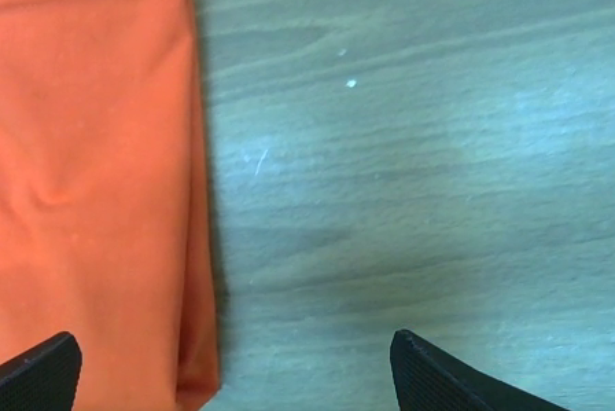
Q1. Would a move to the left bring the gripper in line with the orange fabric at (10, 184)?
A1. yep

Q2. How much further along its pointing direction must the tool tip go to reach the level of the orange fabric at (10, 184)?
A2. 0.093m

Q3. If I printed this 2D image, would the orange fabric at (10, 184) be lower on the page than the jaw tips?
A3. nope

